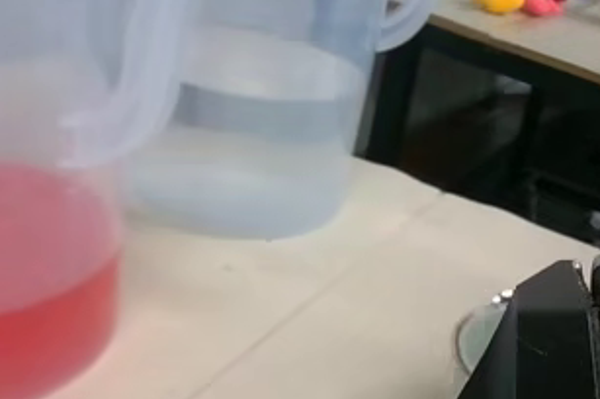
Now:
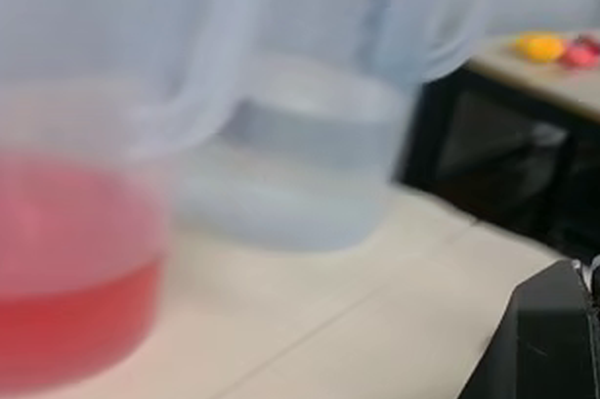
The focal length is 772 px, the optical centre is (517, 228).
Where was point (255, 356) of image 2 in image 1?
[226, 352]
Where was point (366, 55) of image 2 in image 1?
[318, 31]
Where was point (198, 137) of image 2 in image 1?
[142, 138]
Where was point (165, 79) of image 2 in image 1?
[100, 79]
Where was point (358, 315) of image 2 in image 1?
[330, 299]
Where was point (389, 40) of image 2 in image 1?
[340, 11]
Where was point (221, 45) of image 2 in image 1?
[156, 41]
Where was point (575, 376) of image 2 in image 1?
on the gripper
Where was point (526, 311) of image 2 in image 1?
on the gripper
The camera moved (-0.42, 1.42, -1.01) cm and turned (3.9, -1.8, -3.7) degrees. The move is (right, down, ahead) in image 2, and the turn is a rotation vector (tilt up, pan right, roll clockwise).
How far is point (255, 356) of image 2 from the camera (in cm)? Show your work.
Match in image 1: (226, 352)
Lens distortion: small
Without the rotation = (226, 352) rotated by (-3.9, 1.8, 3.7) degrees = (241, 386)
Parallax in y = 386 - 356 = 30 px
Pixels from centre = 386 - 228 = 158 px
Depth = (focal length * move down - pixels from centre * move ahead) / parallax = (772 * 1.42 - 158 * (-1.01)) / 30 = (1096.24 - (-159.58)) / 30 = 1255.82 / 30 = 41.9 cm
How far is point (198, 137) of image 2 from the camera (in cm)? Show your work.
Match in image 1: (142, 138)
Lens distortion: small
Without the rotation = (142, 138) rotated by (-3.9, 1.8, 3.7) degrees = (179, 169)
Parallax in y = 169 - 137 = 32 px
Pixels from centre = 169 - 228 = -59 px
Depth = (focal length * move down - pixels from centre * move ahead) / parallax = (772 * 1.42 - (-59) * (-1.01)) / 32 = (1096.24 - 59.59) / 32 = 1036.65 / 32 = 32.4 cm
